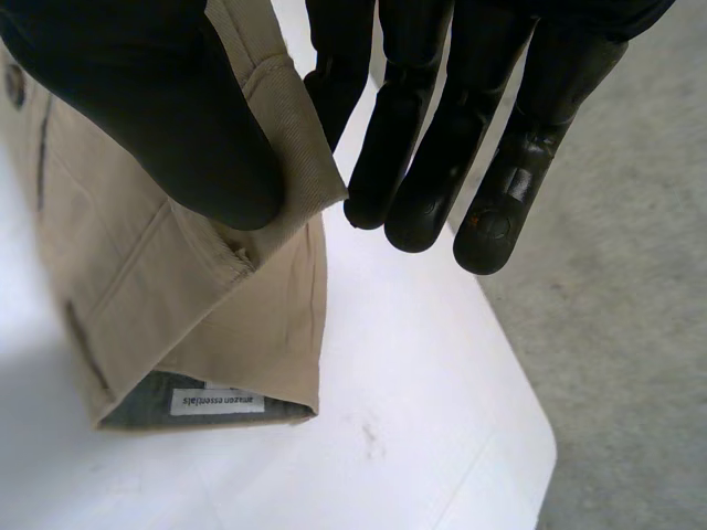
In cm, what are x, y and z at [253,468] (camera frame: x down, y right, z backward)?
(14.6, -6.8, -30.4)

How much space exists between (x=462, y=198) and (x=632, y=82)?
0.266 m

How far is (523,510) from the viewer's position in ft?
1.748

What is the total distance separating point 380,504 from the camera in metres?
0.373

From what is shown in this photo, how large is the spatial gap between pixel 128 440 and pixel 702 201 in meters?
0.652

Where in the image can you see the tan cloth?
(167, 287)

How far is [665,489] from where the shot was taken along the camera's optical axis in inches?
24.34

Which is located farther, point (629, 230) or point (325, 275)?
point (629, 230)

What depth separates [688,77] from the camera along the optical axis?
1.684 feet

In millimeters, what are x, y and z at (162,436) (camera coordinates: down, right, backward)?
(110, -117, -271)

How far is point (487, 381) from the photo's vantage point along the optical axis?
59.8cm

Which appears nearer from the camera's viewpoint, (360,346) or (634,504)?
(360,346)

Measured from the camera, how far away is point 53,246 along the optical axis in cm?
25.6

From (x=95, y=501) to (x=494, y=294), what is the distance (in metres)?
0.605

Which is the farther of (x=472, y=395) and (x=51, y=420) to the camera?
(x=472, y=395)

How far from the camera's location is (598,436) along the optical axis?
2.155ft

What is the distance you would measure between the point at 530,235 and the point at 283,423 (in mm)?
482

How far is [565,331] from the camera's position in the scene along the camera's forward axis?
654 mm
